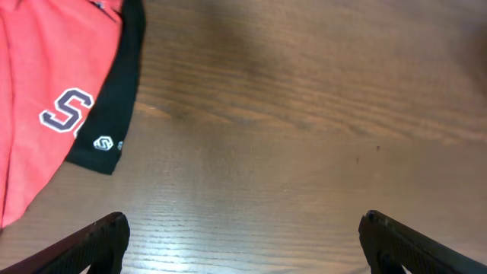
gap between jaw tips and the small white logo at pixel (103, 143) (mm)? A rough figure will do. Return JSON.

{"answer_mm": 236}

